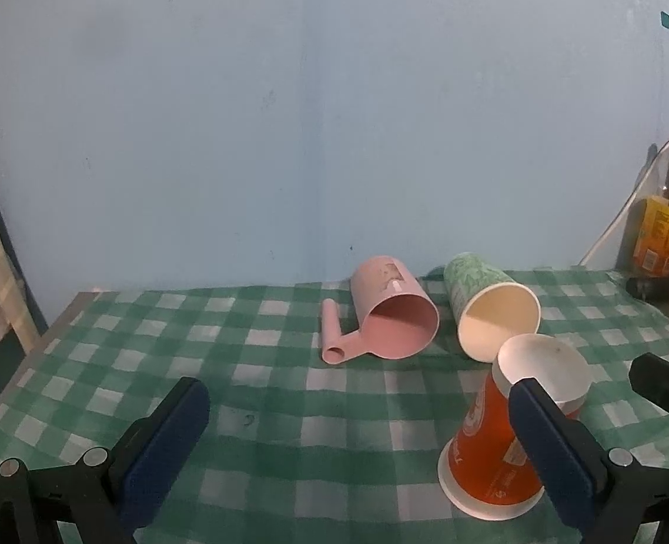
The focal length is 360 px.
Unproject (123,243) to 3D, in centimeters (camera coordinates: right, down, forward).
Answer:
(-29.1, -3.9, 43.5)

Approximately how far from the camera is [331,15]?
328mm

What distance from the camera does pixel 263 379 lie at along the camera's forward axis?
0.32m

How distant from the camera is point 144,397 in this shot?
0.29m

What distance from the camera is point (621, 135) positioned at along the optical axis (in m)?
0.39

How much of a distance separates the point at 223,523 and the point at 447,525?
0.15 m

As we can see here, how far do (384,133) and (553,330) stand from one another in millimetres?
308

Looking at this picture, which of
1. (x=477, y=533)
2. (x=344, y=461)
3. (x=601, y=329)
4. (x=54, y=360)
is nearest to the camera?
(x=477, y=533)

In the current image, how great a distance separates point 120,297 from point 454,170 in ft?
1.55

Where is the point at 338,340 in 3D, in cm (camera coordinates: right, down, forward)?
(0.3, 6.4, 33.3)

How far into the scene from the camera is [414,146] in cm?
40.5

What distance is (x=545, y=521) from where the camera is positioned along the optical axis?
0.17 metres

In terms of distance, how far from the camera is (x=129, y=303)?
1.399 feet

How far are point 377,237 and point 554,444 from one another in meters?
0.40

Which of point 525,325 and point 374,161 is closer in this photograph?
point 525,325

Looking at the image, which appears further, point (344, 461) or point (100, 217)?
point (100, 217)

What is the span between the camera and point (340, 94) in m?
0.37

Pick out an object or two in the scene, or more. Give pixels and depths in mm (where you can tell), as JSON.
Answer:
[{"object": "pink handled cup", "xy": [388, 313]}, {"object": "green paper cup", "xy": [488, 307], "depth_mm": 368}, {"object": "orange paper cup", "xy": [494, 442], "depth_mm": 172}, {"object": "green checked tablecloth", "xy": [270, 436], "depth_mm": 259}]
